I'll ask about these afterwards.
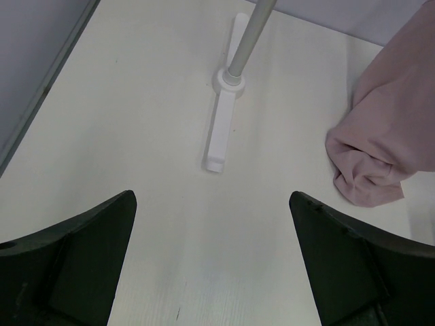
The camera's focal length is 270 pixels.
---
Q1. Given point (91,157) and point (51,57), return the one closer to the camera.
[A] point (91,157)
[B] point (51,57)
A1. A

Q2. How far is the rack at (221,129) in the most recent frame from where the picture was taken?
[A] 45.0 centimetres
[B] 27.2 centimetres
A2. A

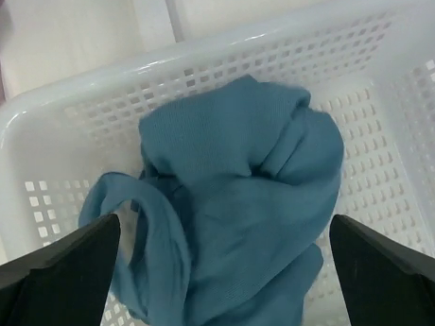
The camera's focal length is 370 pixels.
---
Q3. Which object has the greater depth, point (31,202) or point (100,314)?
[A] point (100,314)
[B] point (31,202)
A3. B

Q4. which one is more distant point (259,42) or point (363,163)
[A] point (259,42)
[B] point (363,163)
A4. B

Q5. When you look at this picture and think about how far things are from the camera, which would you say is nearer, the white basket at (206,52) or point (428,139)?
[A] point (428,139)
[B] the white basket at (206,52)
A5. B

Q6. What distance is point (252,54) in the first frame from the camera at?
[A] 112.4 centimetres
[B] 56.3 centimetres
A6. B

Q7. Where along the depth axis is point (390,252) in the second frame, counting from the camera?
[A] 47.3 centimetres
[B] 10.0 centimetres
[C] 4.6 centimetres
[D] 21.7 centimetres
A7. B

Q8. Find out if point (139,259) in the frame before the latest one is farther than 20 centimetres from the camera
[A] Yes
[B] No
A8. A

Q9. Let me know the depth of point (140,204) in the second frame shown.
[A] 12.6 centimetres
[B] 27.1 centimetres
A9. B

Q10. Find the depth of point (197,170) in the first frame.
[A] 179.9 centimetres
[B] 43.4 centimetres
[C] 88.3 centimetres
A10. B

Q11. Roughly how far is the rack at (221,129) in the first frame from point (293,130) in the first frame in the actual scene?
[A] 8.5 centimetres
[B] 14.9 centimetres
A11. B

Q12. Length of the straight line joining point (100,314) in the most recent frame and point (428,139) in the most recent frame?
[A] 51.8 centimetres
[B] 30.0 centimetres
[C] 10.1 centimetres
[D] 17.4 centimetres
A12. B

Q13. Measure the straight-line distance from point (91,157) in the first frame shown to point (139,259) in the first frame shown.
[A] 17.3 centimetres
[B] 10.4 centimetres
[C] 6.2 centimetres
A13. A

